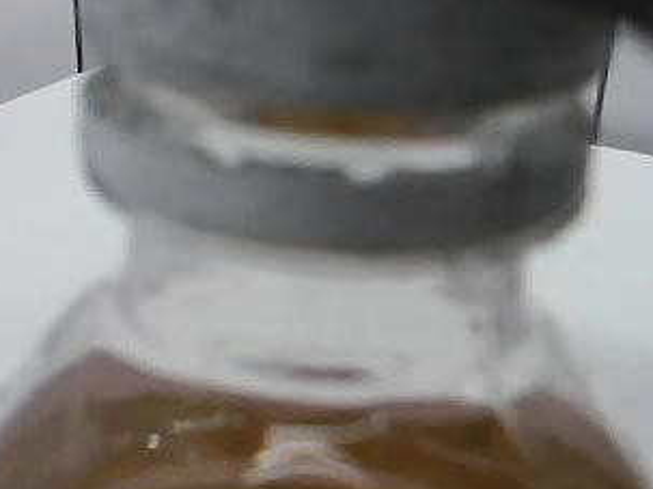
farther-by the surface at (559,246) vs the surface at (44,337) - 10 cm
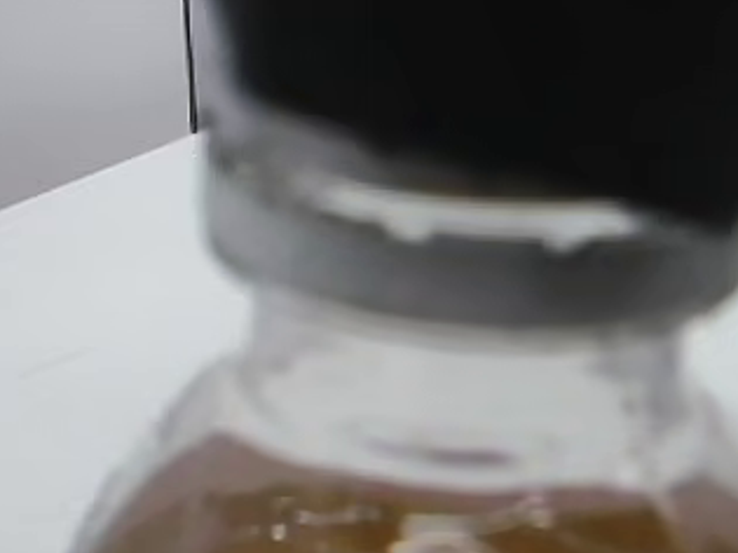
farther-by the surface at (148,50) vs the surface at (127,287) - 26 cm
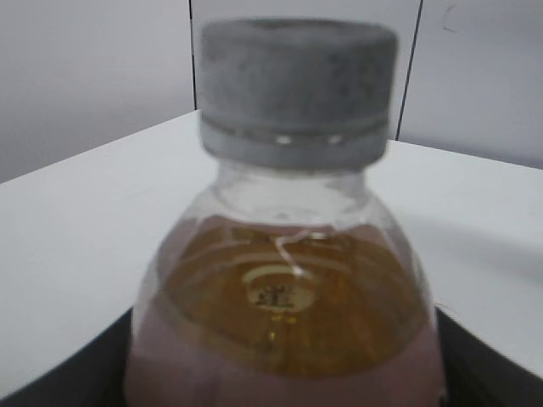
farther-by the surface at (389,139) vs the surface at (527,271) - 28 cm
